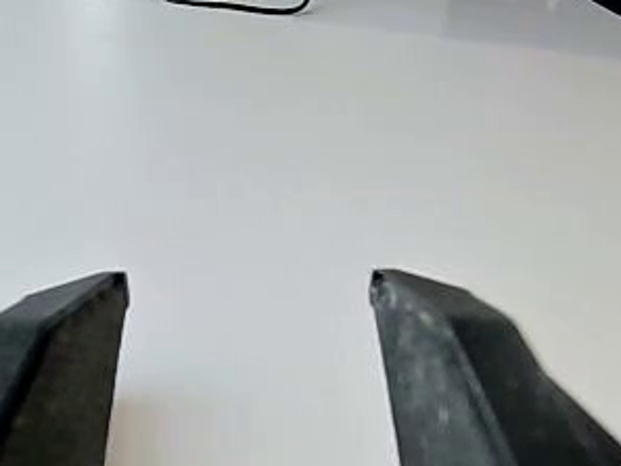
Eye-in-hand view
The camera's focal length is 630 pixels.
[INFO] viewer distance to the surface at (448,425): 3 in
[INFO] viewer distance to the surface at (285,42): 16 in
[INFO] viewer distance to the surface at (331,109): 13 in
[INFO] viewer distance to the surface at (272,103): 13 in
[INFO] viewer distance to the surface at (80,352): 3 in
